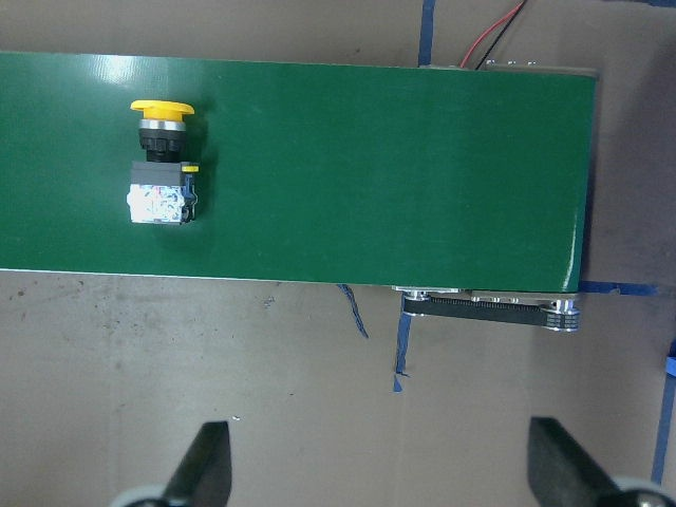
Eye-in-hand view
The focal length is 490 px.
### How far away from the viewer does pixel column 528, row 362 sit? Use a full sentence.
Pixel column 528, row 362 has a depth from the camera of 42.7cm.

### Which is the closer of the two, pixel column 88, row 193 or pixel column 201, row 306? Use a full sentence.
Between pixel column 88, row 193 and pixel column 201, row 306, the one more in the foreground is pixel column 88, row 193.

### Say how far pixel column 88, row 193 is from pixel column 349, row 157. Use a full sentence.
Going straight from pixel column 88, row 193 to pixel column 349, row 157 covers 18.4cm.

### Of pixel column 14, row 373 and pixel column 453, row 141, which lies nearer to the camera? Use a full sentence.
Of pixel column 453, row 141 and pixel column 14, row 373, the one nearer the lens is pixel column 453, row 141.

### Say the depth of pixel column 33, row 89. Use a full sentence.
In this image, the depth of pixel column 33, row 89 is roughly 33.7cm.

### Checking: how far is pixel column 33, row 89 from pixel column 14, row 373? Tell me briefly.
Straight-line distance, pixel column 33, row 89 to pixel column 14, row 373: 24.7cm.

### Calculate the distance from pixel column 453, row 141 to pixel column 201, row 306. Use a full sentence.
The direct distance between pixel column 453, row 141 and pixel column 201, row 306 works out to 24.7cm.

